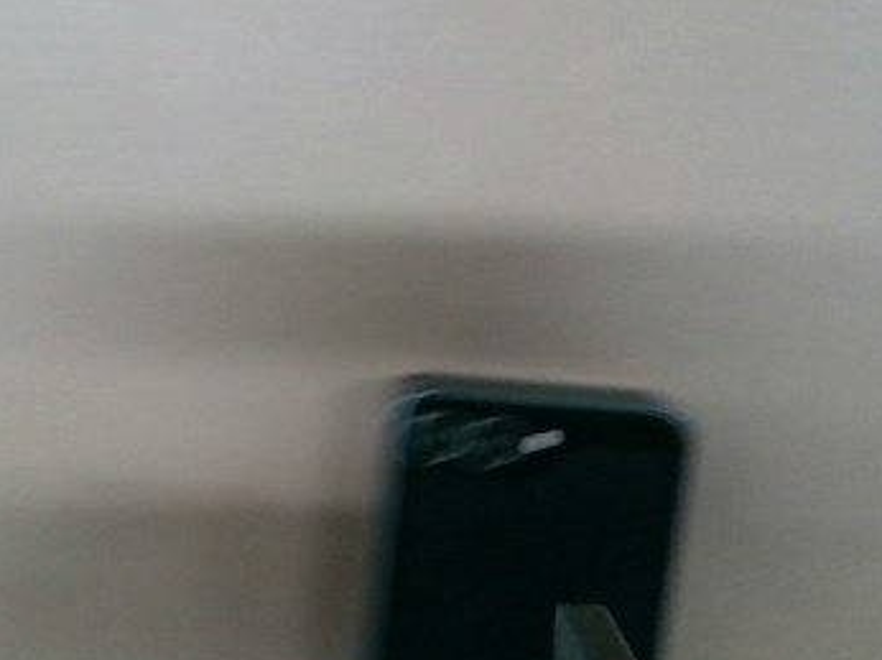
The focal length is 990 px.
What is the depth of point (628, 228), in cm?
23.7
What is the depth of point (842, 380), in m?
0.246
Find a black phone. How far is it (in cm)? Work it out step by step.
Position in the image: (534, 495)
Opposite edges: (380, 538), (669, 566)
Apparent size = sqrt((669 - 380)^2 + (566 - 538)^2) = 290 px
Physical size: about 6.8 cm
Distance = focal length * physical size / apparent size = 990 * 6.8 / 290 = 23.2 cm
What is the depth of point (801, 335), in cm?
24.3
